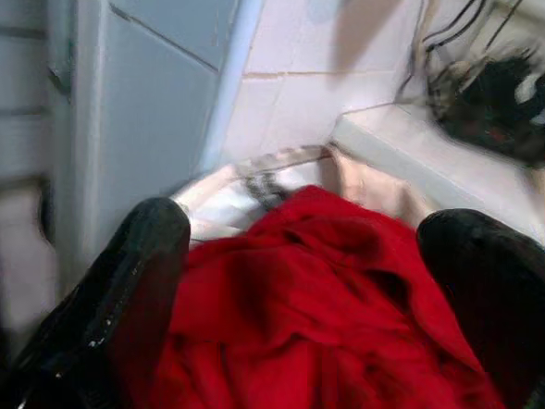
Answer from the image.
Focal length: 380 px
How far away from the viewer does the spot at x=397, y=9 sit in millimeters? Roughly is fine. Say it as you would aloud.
four hundred eighteen millimetres
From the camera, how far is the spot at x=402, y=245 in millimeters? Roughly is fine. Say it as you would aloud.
two hundred fourteen millimetres
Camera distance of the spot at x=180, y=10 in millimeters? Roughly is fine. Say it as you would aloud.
two hundred sixty-eight millimetres
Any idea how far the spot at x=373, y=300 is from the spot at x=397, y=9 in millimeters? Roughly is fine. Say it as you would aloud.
three hundred sixty-two millimetres
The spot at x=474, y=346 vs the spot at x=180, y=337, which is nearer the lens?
the spot at x=474, y=346
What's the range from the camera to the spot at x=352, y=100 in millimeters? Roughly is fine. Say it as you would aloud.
four hundred eighty-five millimetres
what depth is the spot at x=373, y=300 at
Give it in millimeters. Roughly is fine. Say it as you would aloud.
one hundred ninety-five millimetres
